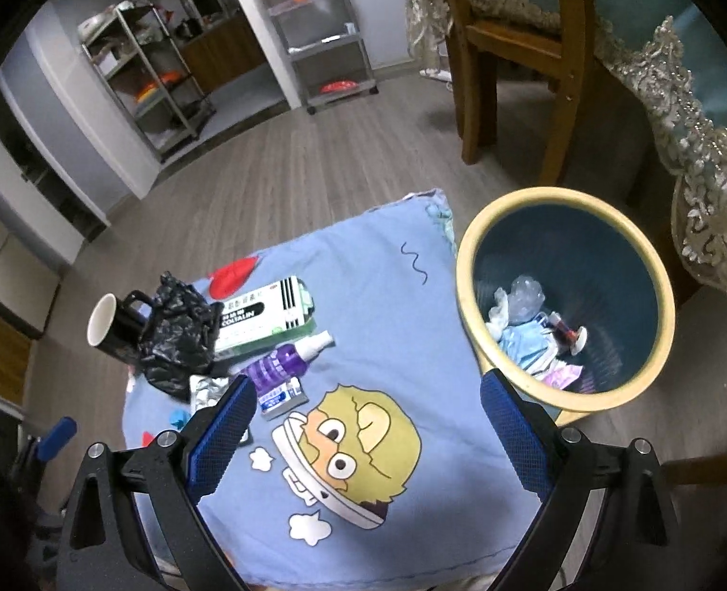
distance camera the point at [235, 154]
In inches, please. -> ~46.1 inches
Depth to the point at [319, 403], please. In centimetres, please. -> ~27.6 centimetres
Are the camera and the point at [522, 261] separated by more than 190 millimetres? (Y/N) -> Y
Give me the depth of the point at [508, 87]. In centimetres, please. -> ~92.3 centimetres
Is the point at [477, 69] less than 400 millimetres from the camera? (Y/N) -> N
